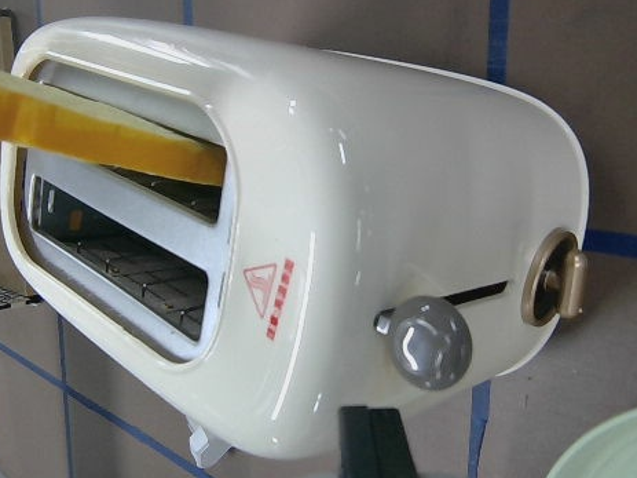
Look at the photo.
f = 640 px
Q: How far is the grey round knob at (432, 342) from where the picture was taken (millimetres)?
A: around 165 millimetres
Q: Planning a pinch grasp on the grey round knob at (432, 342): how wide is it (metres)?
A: around 0.022 metres
